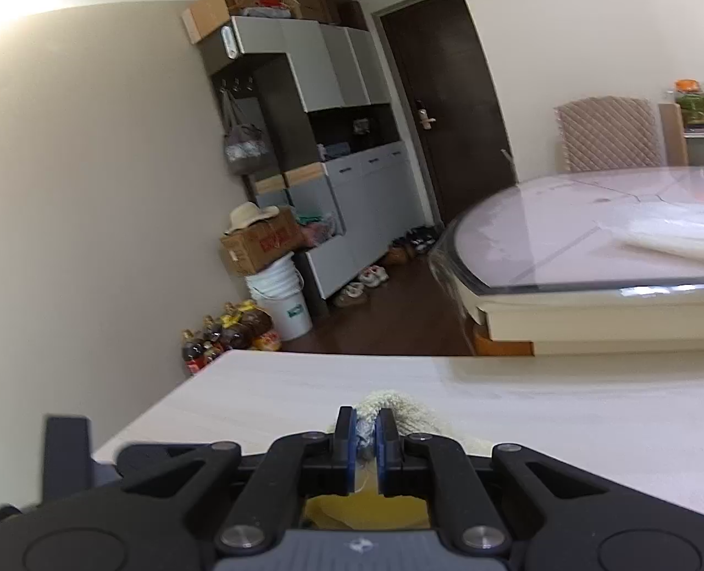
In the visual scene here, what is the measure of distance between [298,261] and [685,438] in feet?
7.32

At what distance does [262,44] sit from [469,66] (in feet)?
5.43

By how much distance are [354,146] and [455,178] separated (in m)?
0.88

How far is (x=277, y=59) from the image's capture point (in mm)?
2302

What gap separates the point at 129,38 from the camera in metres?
1.73

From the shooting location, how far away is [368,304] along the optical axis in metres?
2.46

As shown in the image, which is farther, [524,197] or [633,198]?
[524,197]

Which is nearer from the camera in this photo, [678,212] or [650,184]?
[678,212]

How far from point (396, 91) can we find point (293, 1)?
122.9cm

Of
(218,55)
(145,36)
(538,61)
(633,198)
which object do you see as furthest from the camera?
(218,55)

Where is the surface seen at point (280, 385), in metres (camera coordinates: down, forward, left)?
(0.137, 0.550, 0.099)

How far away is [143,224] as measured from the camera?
6.134 ft

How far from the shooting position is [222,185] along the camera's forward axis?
7.473ft

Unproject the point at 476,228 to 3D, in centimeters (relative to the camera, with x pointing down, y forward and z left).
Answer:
(-9.6, 65.3, -20.4)

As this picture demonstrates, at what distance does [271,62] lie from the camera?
2.33 m

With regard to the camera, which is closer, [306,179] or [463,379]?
[463,379]

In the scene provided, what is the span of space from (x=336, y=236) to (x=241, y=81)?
1213mm

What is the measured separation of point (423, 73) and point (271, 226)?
1985mm

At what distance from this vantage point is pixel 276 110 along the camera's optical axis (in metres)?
2.47

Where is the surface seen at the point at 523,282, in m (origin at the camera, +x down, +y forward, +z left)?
(-0.005, 0.407, -0.180)

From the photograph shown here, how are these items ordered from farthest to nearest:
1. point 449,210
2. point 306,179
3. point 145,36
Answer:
1. point 449,210
2. point 306,179
3. point 145,36

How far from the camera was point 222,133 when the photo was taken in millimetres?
2286

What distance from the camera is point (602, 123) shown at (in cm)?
127.8
